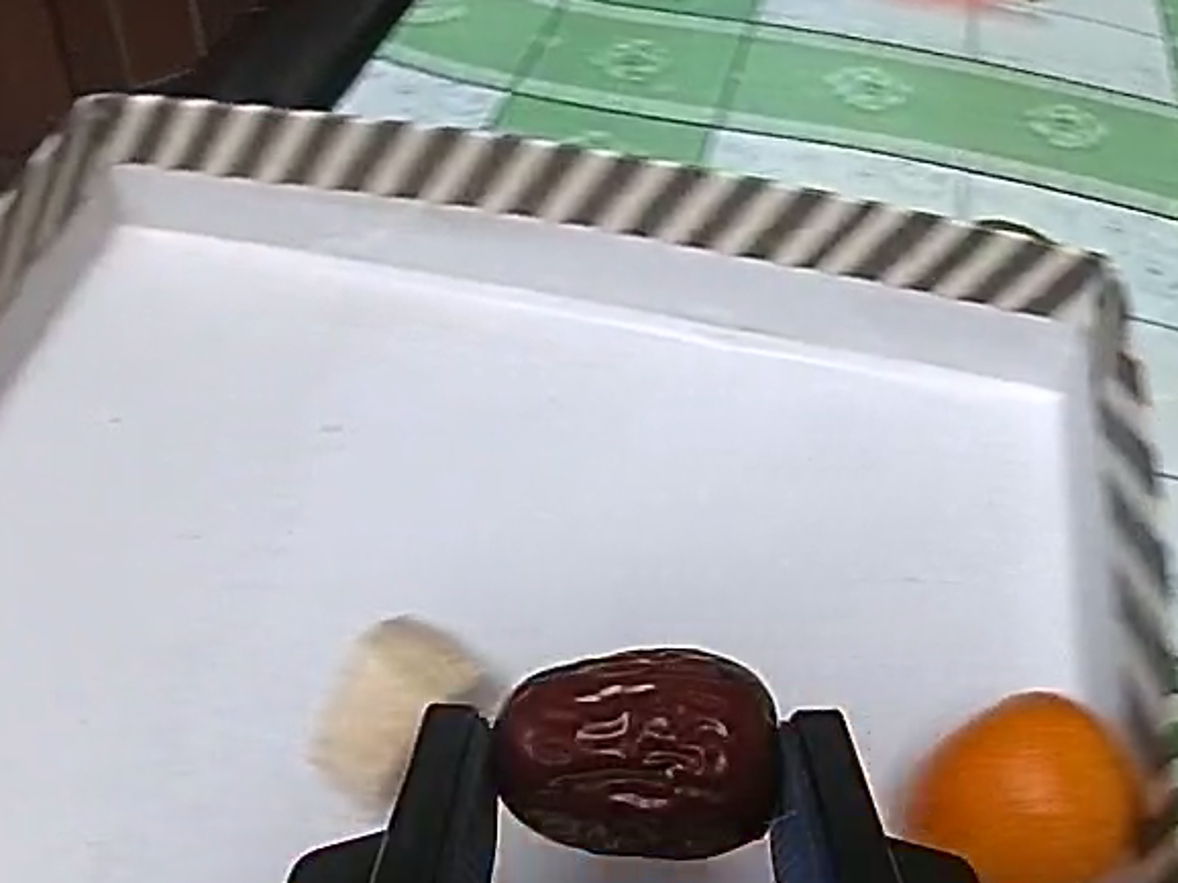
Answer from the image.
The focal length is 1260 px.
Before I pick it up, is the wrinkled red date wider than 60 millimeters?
Nope.
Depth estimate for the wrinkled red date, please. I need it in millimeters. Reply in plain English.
I'd estimate 112 millimeters.
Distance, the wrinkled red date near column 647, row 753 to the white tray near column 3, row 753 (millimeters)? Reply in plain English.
Just about 133 millimeters.
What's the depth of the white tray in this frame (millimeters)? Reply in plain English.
The camera is 188 millimeters from the white tray.
